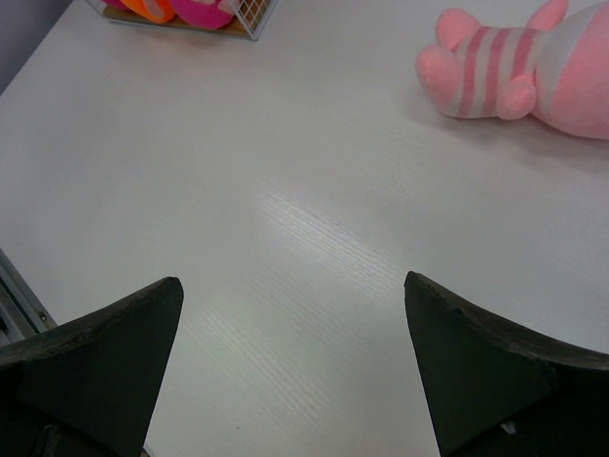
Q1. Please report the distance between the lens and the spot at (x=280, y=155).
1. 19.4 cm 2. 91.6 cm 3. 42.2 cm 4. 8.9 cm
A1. 3.

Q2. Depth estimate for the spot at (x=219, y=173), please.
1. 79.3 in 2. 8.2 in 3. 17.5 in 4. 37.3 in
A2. 3.

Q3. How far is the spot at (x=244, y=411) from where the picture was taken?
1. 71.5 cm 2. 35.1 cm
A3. 2.

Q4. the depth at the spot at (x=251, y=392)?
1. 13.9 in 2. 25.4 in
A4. 1.

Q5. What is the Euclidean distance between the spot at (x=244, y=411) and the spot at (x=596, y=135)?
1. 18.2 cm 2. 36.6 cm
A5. 2.

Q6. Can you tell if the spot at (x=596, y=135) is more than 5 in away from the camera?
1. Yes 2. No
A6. 1.

